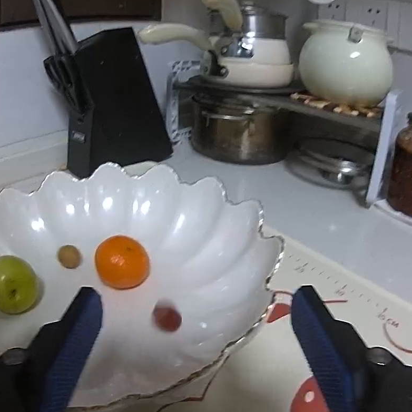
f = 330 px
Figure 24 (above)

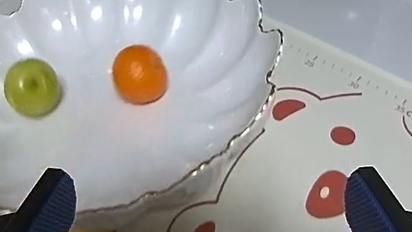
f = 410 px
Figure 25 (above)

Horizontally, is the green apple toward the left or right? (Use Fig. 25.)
left
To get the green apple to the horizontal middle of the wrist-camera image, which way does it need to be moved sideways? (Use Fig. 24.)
right
